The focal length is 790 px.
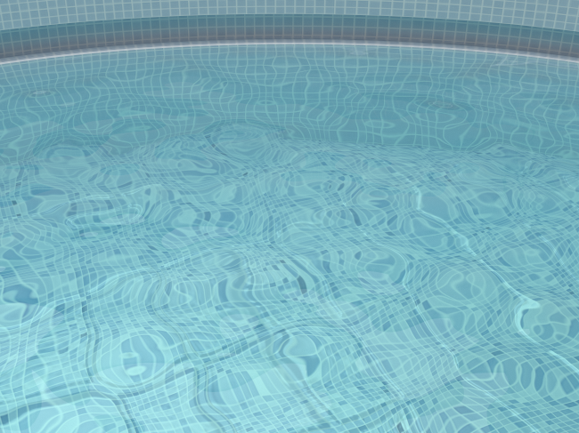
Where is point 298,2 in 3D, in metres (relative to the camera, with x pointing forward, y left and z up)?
(3.24, -0.04, 0.88)

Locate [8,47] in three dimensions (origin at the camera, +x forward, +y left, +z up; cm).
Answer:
(316, 110, 66)

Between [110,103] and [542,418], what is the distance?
1.86m

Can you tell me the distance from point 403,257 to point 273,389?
22.4 inches

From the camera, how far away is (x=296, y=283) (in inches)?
74.1

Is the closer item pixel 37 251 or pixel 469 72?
pixel 37 251

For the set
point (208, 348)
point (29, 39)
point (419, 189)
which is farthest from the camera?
point (29, 39)

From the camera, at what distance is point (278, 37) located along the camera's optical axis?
3415mm

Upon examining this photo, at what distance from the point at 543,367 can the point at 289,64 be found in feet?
6.06

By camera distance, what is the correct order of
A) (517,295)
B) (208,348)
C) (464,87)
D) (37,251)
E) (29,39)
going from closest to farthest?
(208,348) < (517,295) < (37,251) < (464,87) < (29,39)

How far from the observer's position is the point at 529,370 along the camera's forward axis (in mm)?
1623

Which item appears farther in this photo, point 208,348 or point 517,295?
point 517,295

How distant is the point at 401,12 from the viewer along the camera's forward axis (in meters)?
3.26

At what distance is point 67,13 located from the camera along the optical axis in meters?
3.09

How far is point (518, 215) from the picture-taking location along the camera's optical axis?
7.07ft

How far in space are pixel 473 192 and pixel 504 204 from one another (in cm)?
10

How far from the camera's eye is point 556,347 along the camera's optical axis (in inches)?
66.3

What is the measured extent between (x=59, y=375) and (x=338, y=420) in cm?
57

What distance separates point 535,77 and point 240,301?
181 cm

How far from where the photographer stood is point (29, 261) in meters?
1.95

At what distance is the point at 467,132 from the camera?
2.61m

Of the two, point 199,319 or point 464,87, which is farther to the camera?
point 464,87

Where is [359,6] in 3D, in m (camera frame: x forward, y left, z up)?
(3.26, -0.29, 0.87)
